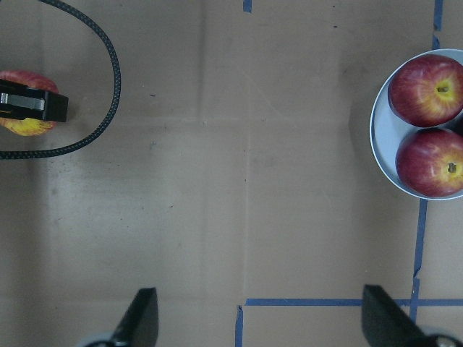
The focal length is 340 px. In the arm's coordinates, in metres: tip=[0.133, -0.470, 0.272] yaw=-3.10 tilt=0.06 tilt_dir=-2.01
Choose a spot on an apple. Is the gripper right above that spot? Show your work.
Apple: at (425, 90)
Spot straight below the gripper: (238, 208)
Offset right in the image ≈ 0.197 m
Offset up in the image ≈ 0.131 m
Image right, in the arm's axes = (cos(yaw), sin(yaw)) = (cos(-3.10), sin(-3.10)) = (-0.999, -0.042)
Image up, in the arm's axes = (-sin(yaw), cos(yaw)) = (0.042, -0.999)
Move = offset right × image right + offset up × image up = 0.197 × (-0.999, -0.042) + 0.131 × (0.042, -0.999) = (-0.191, -0.139) m
Target = tip + move = (0.133, -0.470) + (-0.191, -0.139) = (-0.058, -0.609) m
Distance to move = √((-0.191)² + (-0.139)²) = 0.236 m
Lined up (within 0.02 m)? 0.236 ≥ 0.02, so no
